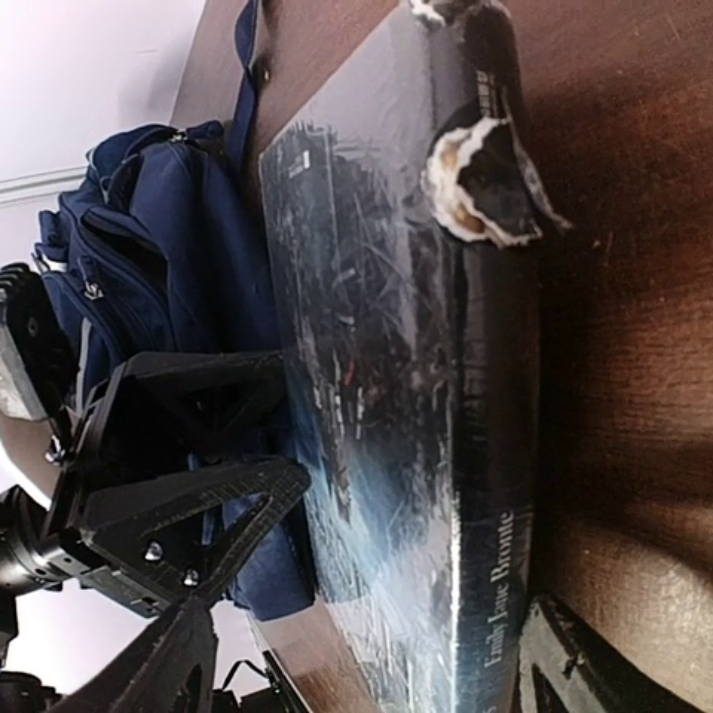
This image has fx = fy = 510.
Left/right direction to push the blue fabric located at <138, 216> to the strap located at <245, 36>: right.
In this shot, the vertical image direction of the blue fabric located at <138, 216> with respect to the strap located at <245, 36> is down.
